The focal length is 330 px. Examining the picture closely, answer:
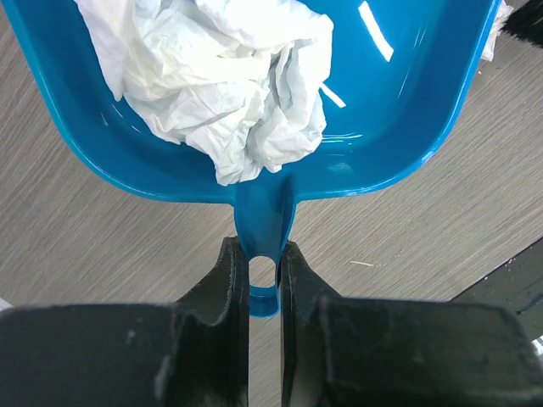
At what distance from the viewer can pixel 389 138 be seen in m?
0.113

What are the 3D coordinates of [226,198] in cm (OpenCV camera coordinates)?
(-1.5, -0.2, 10.9)

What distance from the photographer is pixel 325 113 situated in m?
0.116

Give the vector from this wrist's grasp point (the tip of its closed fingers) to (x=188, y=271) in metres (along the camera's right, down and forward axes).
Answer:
(-0.084, 0.051, 0.199)

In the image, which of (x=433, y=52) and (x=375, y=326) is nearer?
(x=375, y=326)

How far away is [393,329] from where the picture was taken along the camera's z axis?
0.033m

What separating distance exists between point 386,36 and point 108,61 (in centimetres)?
8.1

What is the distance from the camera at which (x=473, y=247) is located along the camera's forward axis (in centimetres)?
33.1

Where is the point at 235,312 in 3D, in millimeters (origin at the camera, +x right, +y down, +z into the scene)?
(-8, 23, 72)

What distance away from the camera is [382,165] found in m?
0.108

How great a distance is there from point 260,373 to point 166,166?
0.356 m

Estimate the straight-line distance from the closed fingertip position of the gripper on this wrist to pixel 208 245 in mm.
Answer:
199

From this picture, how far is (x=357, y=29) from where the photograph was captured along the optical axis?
0.102 meters

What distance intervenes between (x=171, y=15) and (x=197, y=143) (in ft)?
0.108

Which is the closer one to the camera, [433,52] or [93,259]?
[433,52]

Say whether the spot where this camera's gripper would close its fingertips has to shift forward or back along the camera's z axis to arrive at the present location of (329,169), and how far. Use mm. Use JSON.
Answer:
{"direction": "back", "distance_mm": 35}

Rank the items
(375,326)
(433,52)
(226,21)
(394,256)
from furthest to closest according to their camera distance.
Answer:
(394,256), (433,52), (226,21), (375,326)

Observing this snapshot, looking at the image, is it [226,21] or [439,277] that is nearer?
[226,21]

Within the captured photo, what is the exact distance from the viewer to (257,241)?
0.123 metres

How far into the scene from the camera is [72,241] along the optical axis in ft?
1.117

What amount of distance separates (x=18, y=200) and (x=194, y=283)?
0.193 metres

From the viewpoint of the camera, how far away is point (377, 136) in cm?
11.6

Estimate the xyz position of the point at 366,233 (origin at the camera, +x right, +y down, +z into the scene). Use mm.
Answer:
(93, 28, 329)

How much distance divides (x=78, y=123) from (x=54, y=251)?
0.311 meters

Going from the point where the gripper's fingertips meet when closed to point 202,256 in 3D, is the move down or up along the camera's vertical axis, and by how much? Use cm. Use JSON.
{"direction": "down", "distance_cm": 3.4}

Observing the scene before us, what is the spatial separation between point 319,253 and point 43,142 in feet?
0.928

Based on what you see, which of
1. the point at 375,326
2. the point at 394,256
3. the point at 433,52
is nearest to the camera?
the point at 375,326
